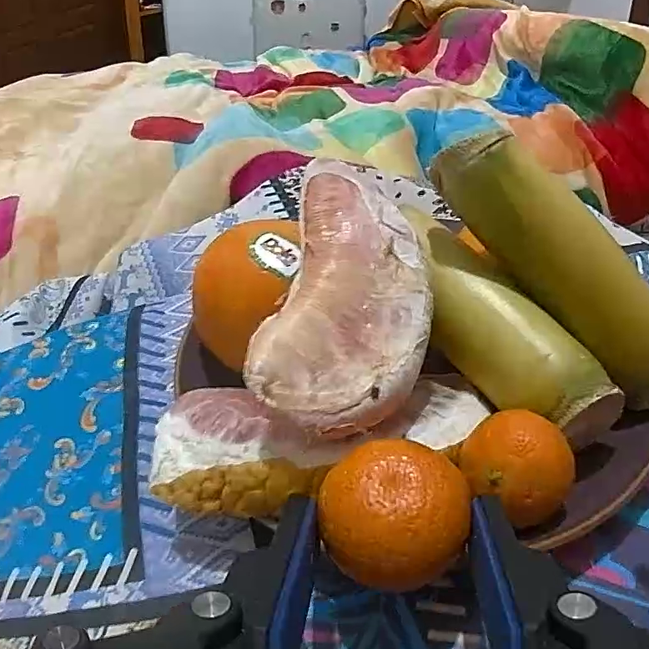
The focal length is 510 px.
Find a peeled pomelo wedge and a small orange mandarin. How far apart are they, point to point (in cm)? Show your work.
Peeled pomelo wedge: at (225, 456), depth: about 13.4 cm
Small orange mandarin: at (392, 509), depth: about 10.7 cm
Gap across the image: about 4.6 cm
Depth gap = 13.4 - 10.7 = 2.7 cm
Straight-line distance = sqrt(gap across the image^2 + depth gap^2) = sqrt(4.6^2 + 2.7^2) = 5.3 cm
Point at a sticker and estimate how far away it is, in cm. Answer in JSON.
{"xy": [280, 256], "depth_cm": 16.0}
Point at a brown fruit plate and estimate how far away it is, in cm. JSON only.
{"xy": [619, 460], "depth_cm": 15.9}
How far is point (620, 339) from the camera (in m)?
0.159
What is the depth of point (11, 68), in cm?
154.3
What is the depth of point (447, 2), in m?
0.823
